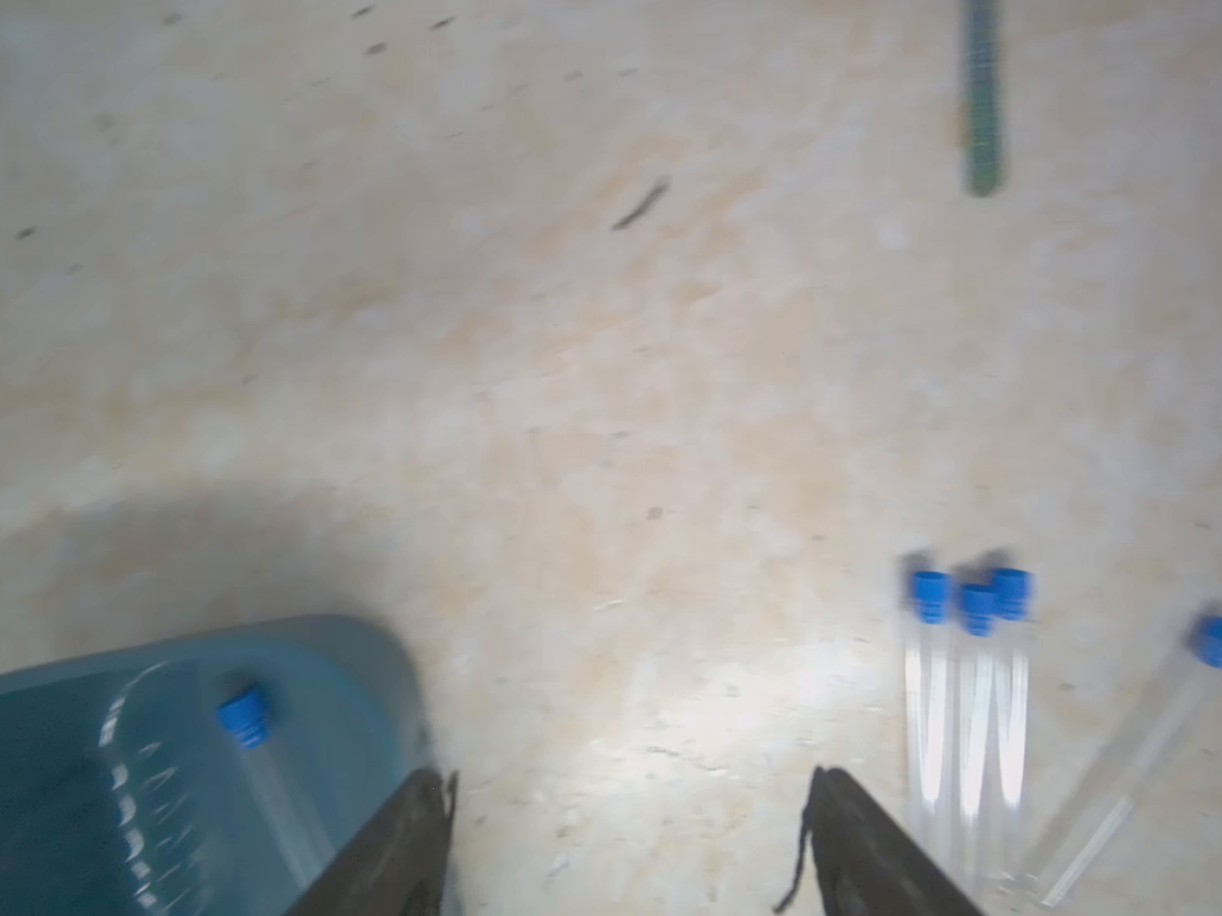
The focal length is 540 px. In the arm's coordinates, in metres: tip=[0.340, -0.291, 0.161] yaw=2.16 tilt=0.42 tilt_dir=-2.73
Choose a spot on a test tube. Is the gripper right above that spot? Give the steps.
Test tube: pixel (1136, 751)
Going straight down, the gripper lands at: (585, 583)
Gap right in the picture: about 0.269 m
Gap up in the picture: about -0.082 m
Picture right, in the arm's axes = (cos(yaw), sin(yaw)) = (cos(2.16), sin(2.16)) = (-0.556, 0.831)
Picture up, in the arm's axes = (-sin(yaw), cos(yaw)) = (-0.831, -0.556)
Move = gap right * picture right + gap up * picture up = 0.269 * (-0.556, 0.831) + (-0.082) * (-0.831, -0.556) = (-0.081, 0.269) m
New position = tip + move = (0.340, -0.291) + (-0.081, 0.269) = (0.259, -0.022) m
Distance to move = sqrt((-0.081)^2 + 0.269^2) = 0.281 m
Lined up (within 0.02 m)? 0.281 >= 0.02, so no
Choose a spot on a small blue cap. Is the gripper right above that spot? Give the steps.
Small blue cap: pixel (242, 714)
Going straight down, the gripper lands at: (585, 583)
Gap right in the picture: about -0.143 m
Gap up in the picture: about -0.049 m
Picture right, in the arm's axes = (cos(yaw), sin(yaw)) = (cos(2.16), sin(2.16)) = (-0.556, 0.831)
Picture up, in the arm's axes = (-sin(yaw), cos(yaw)) = (-0.831, -0.556)
Move = gap right * picture right + gap up * picture up = -0.143 * (-0.556, 0.831) + (-0.049) * (-0.831, -0.556) = (0.120, -0.092) m
New position = tip + move = (0.340, -0.291) + (0.120, -0.092) = (0.460, -0.383) m
Distance to move = sqrt(0.120^2 + (-0.092)^2) = 0.151 m
Lined up (within 0.02 m)? 0.151 >= 0.02, so no
